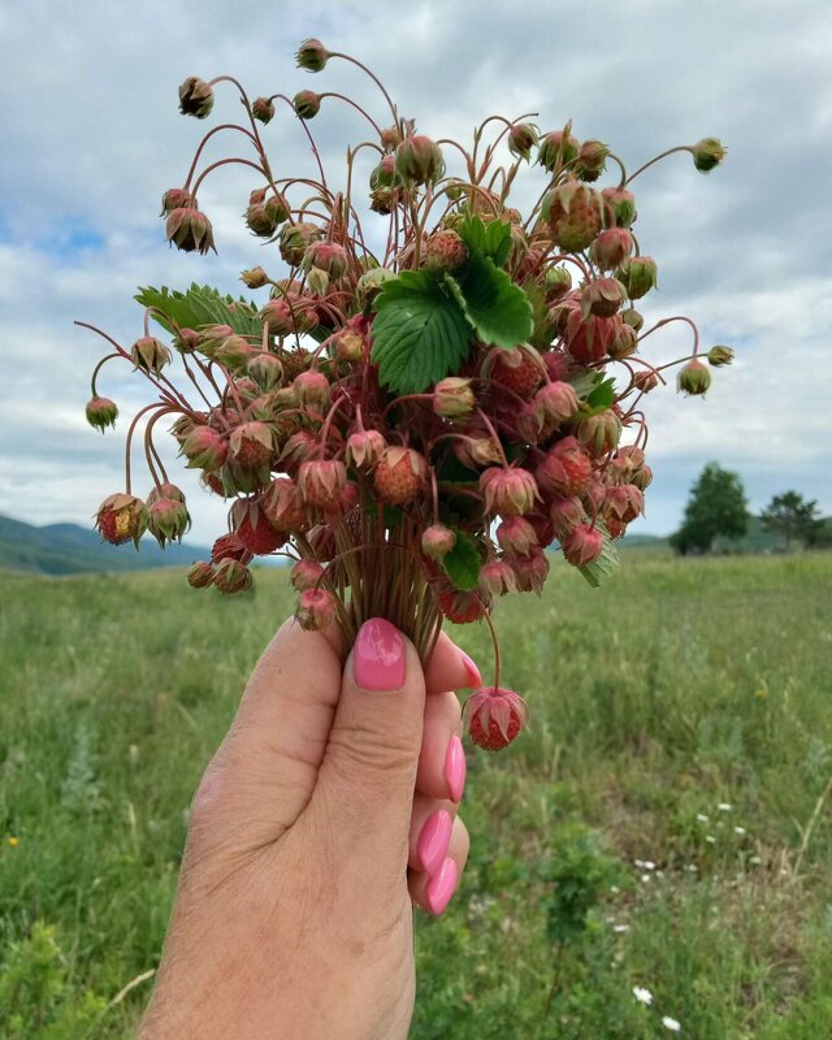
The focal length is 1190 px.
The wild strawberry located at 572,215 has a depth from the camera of 253 mm.
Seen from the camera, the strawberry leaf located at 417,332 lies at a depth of 264 mm.
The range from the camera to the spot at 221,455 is 264 mm.
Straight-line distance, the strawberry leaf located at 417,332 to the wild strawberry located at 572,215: 42 mm.
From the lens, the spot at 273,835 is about 305 mm away.
